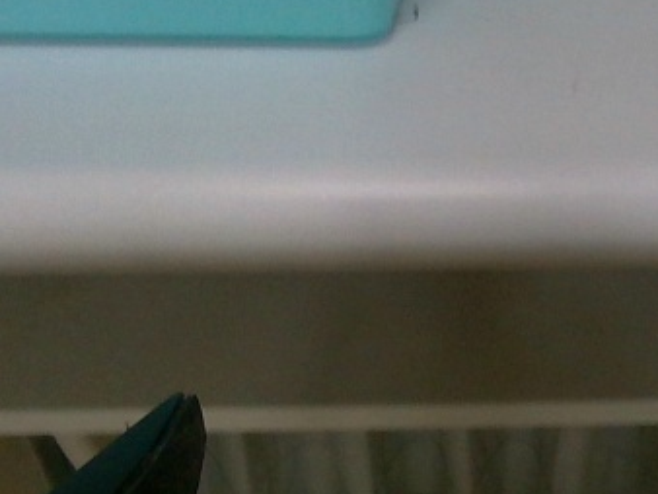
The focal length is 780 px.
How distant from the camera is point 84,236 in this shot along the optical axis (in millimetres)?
216

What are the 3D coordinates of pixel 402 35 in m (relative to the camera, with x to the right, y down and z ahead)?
(0.028, -0.079, 0.290)

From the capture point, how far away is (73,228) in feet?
0.707

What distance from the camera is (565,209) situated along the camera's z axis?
205 mm

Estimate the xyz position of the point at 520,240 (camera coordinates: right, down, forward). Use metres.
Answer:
(0.052, -0.002, 0.208)

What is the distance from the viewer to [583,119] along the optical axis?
236 mm

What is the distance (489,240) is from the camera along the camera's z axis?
0.208 metres

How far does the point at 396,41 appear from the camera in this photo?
285mm

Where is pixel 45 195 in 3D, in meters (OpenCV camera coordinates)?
(-0.074, -0.014, 0.216)

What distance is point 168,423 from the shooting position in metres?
0.093

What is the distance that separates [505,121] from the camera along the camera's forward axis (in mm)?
236

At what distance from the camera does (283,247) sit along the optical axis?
212 millimetres
